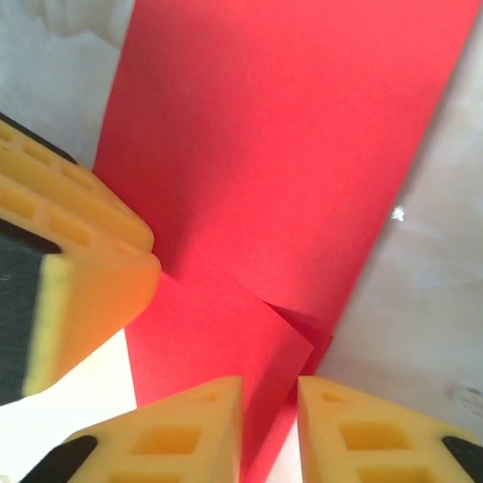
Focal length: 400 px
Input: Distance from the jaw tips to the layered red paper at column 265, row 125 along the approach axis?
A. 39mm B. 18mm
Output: A
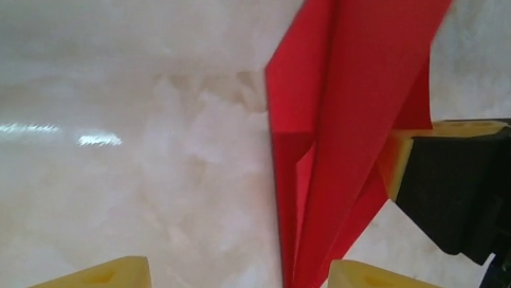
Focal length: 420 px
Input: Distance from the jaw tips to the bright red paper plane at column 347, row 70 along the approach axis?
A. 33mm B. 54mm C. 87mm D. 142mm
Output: D
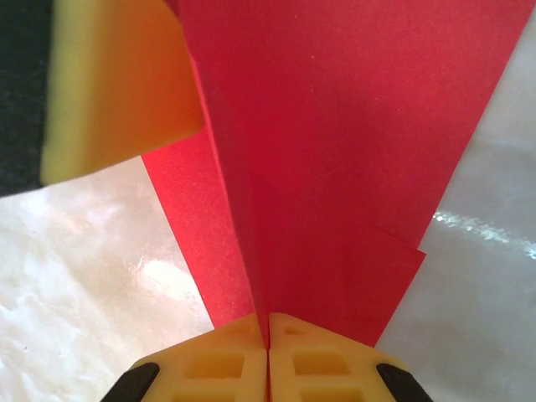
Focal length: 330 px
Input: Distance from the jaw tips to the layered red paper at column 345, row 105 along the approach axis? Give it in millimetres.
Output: 20mm
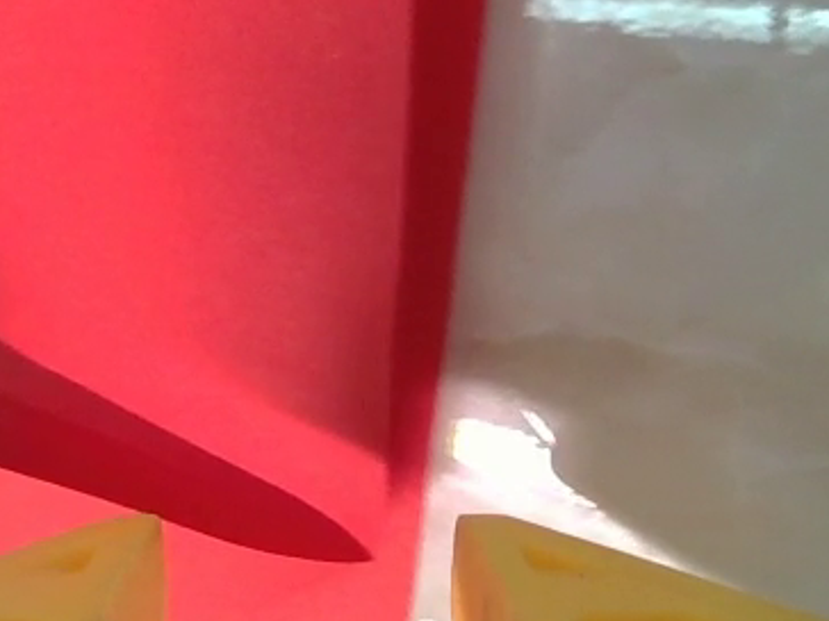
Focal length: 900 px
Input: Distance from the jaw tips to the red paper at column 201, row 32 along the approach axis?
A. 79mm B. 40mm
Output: B
